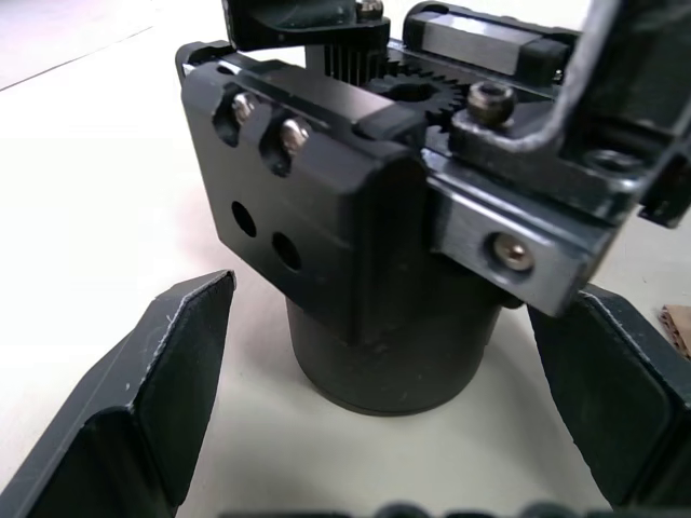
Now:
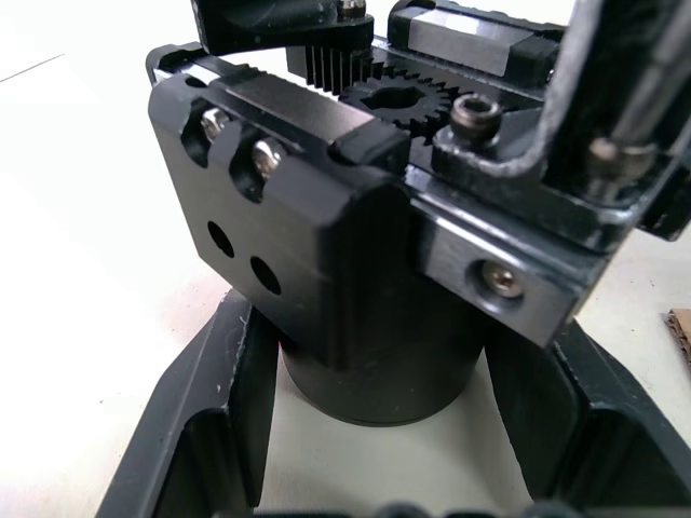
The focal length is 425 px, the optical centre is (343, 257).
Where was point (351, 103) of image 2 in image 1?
[371, 92]
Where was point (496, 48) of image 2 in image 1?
[506, 48]
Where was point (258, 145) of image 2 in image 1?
[287, 123]
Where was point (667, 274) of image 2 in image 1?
[660, 273]
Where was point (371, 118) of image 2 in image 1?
[391, 103]
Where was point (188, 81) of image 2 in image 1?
[219, 69]
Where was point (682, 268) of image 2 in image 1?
[674, 267]
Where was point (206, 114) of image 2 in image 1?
[238, 97]
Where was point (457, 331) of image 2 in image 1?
[461, 307]
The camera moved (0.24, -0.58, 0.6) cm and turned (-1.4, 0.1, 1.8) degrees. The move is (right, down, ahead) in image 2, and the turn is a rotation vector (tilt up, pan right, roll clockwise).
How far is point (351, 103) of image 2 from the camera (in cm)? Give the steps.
Match in image 1: (371, 92)
Lens distortion: small
Without the rotation = (371, 92) rotated by (1.4, -0.1, -1.8) degrees = (365, 79)
Parallax in y = 79 - 103 = -24 px
Pixels from centre = 79 - 257 = -178 px
Depth = (focal length · move down - pixels from centre · move ahead) / parallax = (425 · (-0.58) - (-178) · 0.6) / (-24) = (-246.5 - (-106.8)) / (-24) = -139.7 / (-24) = 5.8 cm
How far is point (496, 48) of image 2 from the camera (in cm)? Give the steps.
Match in image 1: (506, 48)
Lens distortion: small
Without the rotation = (506, 48) rotated by (1.4, -0.1, -1.8) degrees = (500, 30)
Parallax in y = 30 - 48 = -18 px
Pixels from centre = 30 - 257 = -227 px
Depth = (focal length · move down - pixels from centre · move ahead) / parallax = (425 · (-0.58) - (-227) · 0.6) / (-18) = (-246.5 - (-136.2)) / (-18) = -110.3 / (-18) = 6.1 cm
